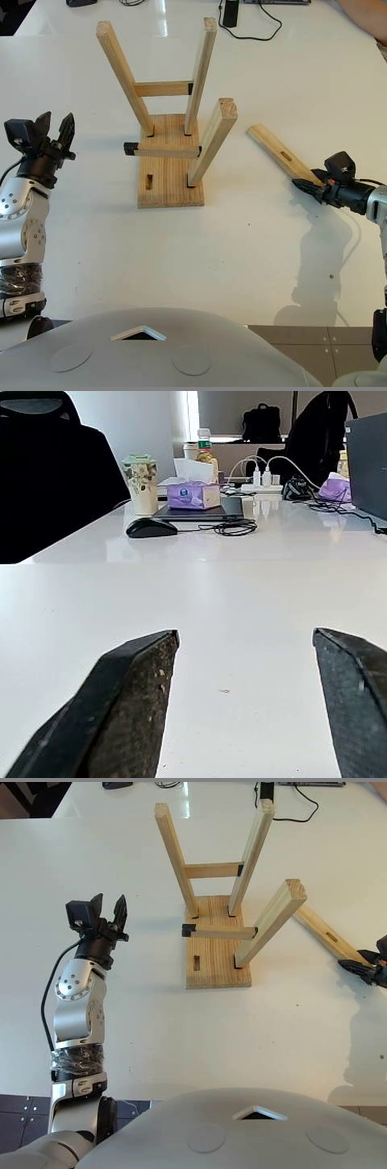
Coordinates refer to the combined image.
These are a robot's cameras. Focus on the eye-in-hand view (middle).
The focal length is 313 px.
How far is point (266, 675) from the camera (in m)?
0.258
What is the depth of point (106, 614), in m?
0.354
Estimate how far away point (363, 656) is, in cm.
7.4
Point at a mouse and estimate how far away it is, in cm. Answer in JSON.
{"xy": [150, 528], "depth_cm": 65.5}
